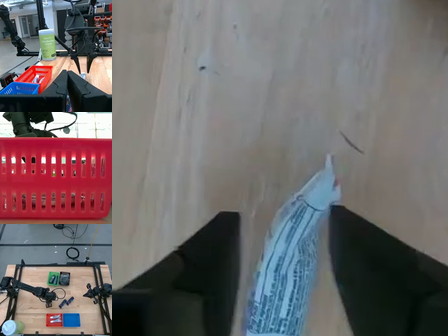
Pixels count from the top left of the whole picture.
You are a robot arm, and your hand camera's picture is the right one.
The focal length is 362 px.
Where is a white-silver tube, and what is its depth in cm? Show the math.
Location: (282, 268)
Edge pixels: (264, 246), (317, 261)
Size in the image = sqrt((317 - 264)**2 + (261 - 246)**2) = 55 px
Actual size ~ 2.1 cm
Depth = focal length * actual size / size in the image = 362 * 2.1 / 55 = 13.8 cm
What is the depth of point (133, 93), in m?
0.153
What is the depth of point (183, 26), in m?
0.150
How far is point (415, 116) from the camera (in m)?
0.147
